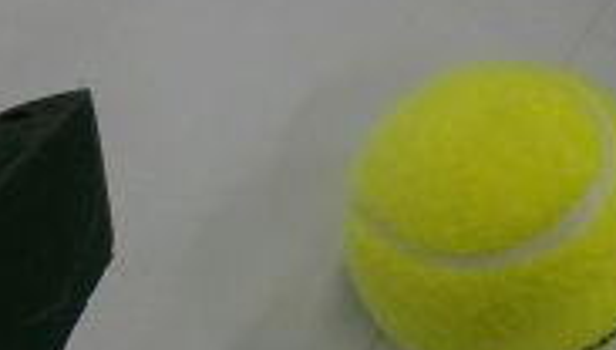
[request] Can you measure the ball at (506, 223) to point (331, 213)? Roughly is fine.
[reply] 7 cm
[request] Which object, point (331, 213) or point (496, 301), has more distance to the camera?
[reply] Point (331, 213)
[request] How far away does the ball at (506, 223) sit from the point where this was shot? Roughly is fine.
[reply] 12 cm
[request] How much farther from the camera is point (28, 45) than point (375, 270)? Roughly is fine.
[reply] 6 cm
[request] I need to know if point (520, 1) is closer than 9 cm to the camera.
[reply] Nope
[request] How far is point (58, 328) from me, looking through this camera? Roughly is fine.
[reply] 9 cm
